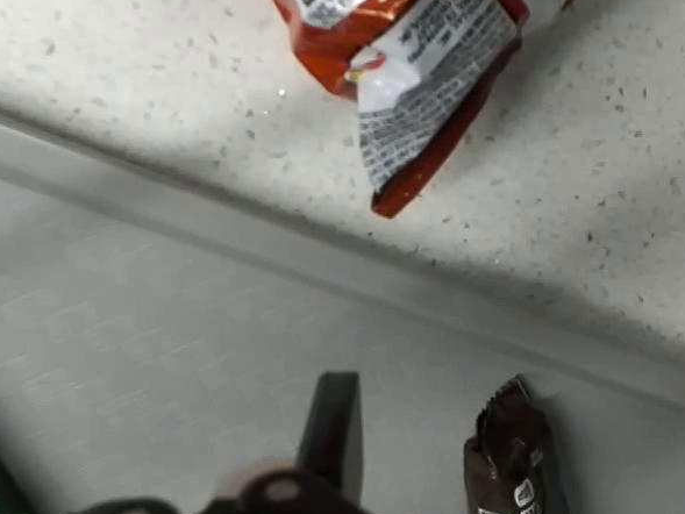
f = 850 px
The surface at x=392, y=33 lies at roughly 18 centimeters from the camera.
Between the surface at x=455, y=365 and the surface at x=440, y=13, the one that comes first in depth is the surface at x=440, y=13.
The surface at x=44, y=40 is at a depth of 24 centimeters.
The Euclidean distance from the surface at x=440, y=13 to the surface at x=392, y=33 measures 1 centimeter.
